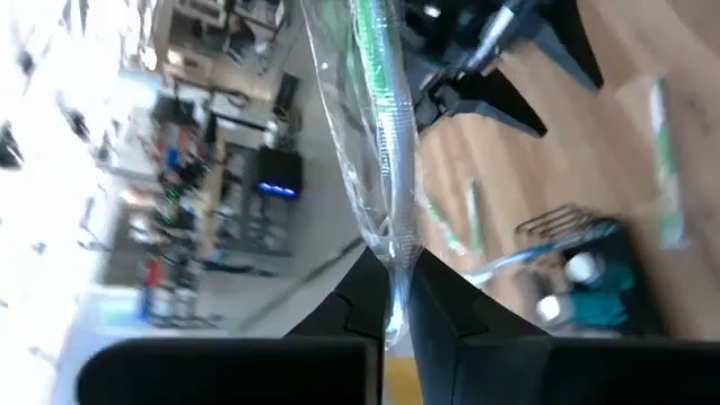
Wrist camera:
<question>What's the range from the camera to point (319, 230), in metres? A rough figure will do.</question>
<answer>approx. 3.4 meters</answer>
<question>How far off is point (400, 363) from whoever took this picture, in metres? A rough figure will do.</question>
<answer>approx. 0.5 meters</answer>
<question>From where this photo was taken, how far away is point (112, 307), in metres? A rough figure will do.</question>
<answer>approx. 3.2 meters</answer>
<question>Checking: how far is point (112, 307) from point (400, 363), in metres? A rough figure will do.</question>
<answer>approx. 3.6 meters</answer>
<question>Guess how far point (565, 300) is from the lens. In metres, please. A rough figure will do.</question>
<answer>approx. 0.4 meters</answer>
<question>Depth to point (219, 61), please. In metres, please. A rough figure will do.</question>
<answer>approx. 4.5 meters</answer>
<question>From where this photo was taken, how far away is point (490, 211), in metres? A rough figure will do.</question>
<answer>approx. 0.6 meters</answer>
